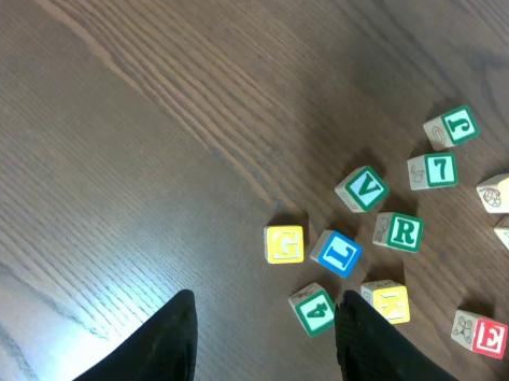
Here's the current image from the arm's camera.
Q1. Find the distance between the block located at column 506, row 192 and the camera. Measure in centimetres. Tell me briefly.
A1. Looks like 31.4 cm.

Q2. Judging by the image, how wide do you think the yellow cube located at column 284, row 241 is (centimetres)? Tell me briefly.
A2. Best guess: 3.1 cm.

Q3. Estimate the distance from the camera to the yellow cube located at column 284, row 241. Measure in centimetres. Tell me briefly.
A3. Depth: 29.1 cm.

